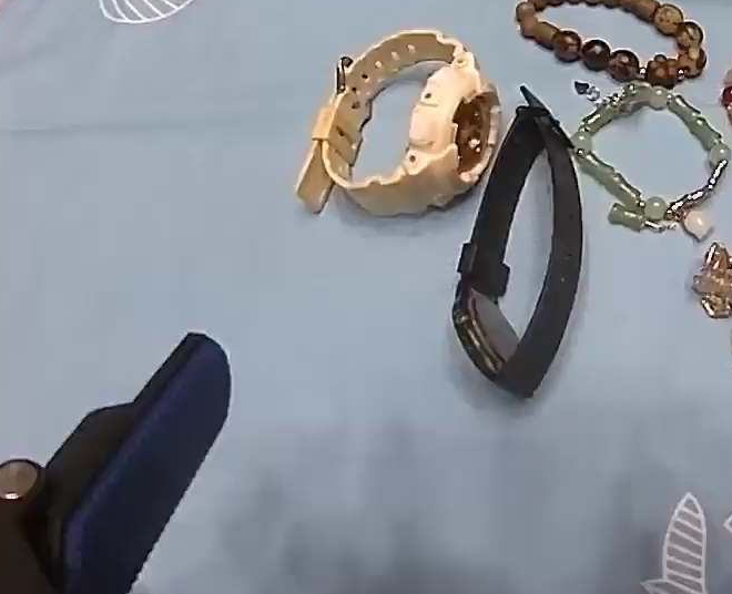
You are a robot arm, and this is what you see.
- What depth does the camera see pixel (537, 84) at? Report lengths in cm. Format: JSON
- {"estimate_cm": 24.5}
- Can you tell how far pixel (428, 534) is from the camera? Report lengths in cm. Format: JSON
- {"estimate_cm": 20.9}
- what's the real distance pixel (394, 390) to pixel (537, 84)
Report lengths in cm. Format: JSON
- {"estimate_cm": 12.7}
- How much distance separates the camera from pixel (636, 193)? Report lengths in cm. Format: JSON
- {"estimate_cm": 22.0}
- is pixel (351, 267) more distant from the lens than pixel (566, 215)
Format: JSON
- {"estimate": true}
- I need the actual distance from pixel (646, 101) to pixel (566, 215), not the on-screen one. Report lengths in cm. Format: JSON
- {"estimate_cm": 6.5}
